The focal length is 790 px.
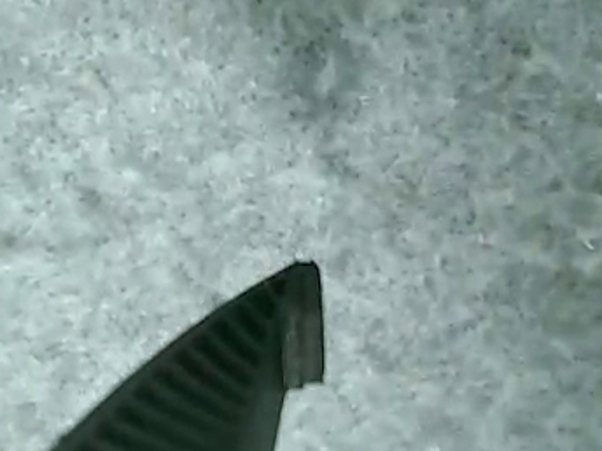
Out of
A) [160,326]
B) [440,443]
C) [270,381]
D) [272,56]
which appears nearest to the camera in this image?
[270,381]

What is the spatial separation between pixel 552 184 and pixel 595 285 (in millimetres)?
29

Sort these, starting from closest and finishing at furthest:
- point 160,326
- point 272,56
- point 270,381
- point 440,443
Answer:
point 270,381 → point 272,56 → point 160,326 → point 440,443

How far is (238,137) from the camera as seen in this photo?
14.4 centimetres

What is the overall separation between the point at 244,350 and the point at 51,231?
6.2cm

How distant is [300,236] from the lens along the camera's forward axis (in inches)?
6.19

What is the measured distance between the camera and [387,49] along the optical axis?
0.437 feet

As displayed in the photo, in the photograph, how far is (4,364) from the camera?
6.97 inches

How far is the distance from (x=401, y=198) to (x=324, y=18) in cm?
4.0

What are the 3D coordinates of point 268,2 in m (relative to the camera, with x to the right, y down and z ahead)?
(-0.005, -0.037, 0.129)

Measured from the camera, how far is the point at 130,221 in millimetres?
155

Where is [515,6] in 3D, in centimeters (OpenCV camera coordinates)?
(3.6, -3.7, 12.8)

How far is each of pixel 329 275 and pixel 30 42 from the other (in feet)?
0.234

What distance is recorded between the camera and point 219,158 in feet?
0.480

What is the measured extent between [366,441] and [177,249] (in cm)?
6.9

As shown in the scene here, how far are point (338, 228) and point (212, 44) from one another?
0.044m

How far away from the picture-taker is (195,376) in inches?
4.14

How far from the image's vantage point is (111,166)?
5.82 inches

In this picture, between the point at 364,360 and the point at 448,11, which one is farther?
the point at 364,360

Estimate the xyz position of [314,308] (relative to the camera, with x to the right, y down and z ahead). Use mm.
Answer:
(2, 13, 124)

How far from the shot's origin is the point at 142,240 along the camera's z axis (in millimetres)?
158

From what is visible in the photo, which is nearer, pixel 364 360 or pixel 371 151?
pixel 371 151

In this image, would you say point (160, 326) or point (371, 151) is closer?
point (371, 151)
